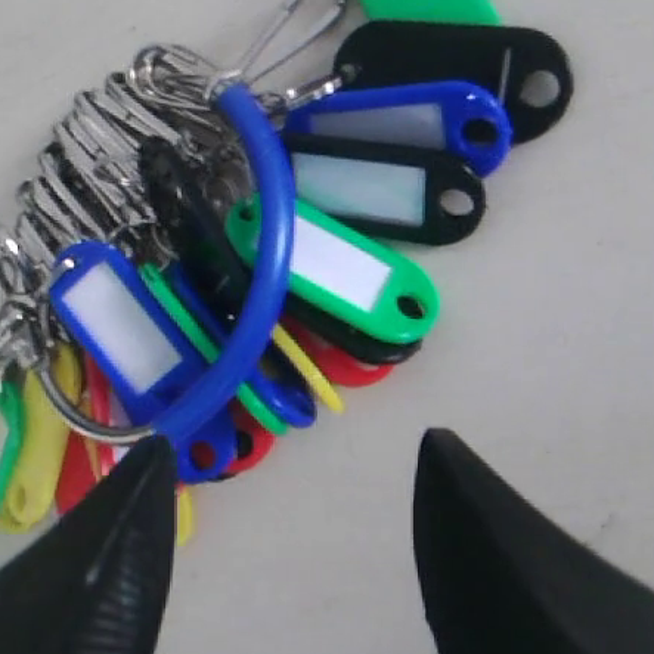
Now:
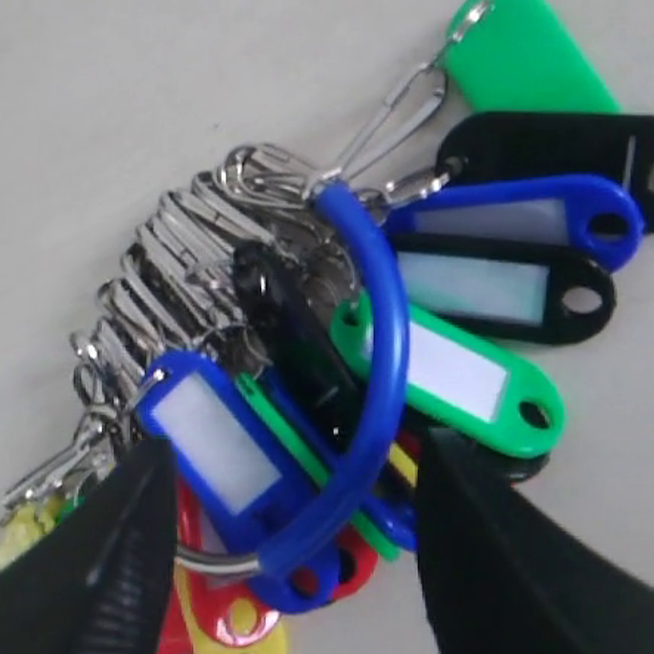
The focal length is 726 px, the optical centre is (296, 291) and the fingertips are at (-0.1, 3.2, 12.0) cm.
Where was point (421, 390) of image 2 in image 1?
[307, 281]
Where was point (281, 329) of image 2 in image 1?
[183, 224]
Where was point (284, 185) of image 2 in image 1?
[191, 86]
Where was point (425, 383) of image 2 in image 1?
[312, 275]
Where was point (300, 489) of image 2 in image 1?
[195, 368]
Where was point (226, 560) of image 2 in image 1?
[129, 431]
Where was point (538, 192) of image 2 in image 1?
[418, 98]
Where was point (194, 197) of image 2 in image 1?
[108, 97]
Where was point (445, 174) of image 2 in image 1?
[337, 79]
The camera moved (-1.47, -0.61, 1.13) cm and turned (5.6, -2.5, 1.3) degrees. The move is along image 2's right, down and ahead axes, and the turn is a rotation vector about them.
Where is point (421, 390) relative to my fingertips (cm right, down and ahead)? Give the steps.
Same point in image 1: (307, 281)
Lens distortion: small
With the camera's turn undone = (307, 281) rotated by (-5.6, 2.5, -1.3) degrees = (339, 352)
Disparity in x = 339 - 421 = -82 px
Pixels from centre = 339 - 296 = 43 px
Depth = (focal length × move right - pixels from centre × move ahead) / disparity = (726 × (-1.47) - 43 × 1.13) / (-82) = (-1067.22 - 48.59) / (-82) = -1115.81 / (-82) = 13.6 cm
Right of the camera = (x - centre x) × depth / focal length = (421 - 296) × 13.6 / 726 = 2.3 cm
Down from the camera = (y - centre y) × depth / focal length = (390 - 291) × 13.6 / 726 = 1.9 cm
From the fingertips = (right, down, depth) - fingertips = (2.3, 1.9, 13.6) - (-0.1, 3.2, 12.0) = (2.4, -1.3, 1.6) cm
If I closed now, would that point be between the fingertips? no
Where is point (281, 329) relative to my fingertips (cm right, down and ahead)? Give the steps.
Same point in image 1: (183, 224)
Lens distortion: small
With the camera's turn undone = (183, 224) rotated by (-5.6, 2.5, -1.3) degrees = (215, 298)
Disparity in x = 215 - 281 = -66 px
Pixels from centre = 215 - 296 = -81 px
Depth = (focal length × move right - pixels from centre × move ahead) / disparity = (726 × (-1.47) - (-81) × 1.13) / (-66) = (-1067.22 - (-91.53)) / (-66) = -975.69 / (-66) = 14.8 cm
Right of the camera = (x - centre x) × depth / focal length = (281 - 296) × 14.8 / 726 = -0.3 cm
Down from the camera = (y - centre y) × depth / focal length = (329 - 291) × 14.8 / 726 = 0.8 cm
From the fingertips = (right, down, depth) - fingertips = (-0.3, 0.8, 14.8) - (-0.1, 3.2, 12.0) = (-0.2, -2.4, 2.8) cm
If I closed now, would that point be between the fingertips? no
